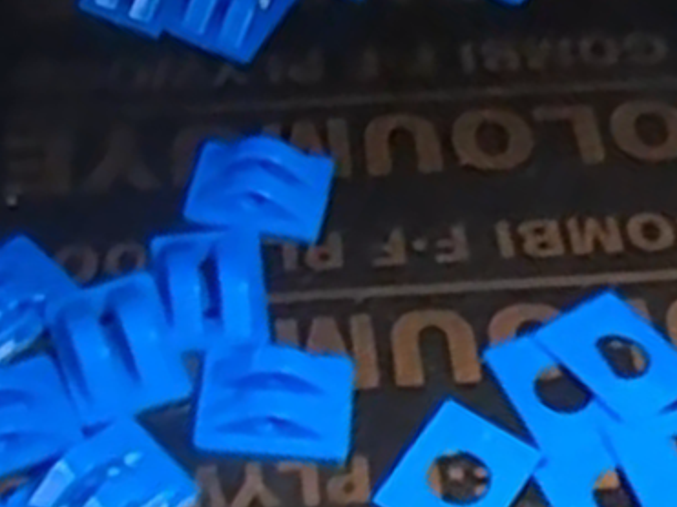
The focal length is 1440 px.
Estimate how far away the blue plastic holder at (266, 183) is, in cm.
46.3
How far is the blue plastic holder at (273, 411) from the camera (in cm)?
41.6
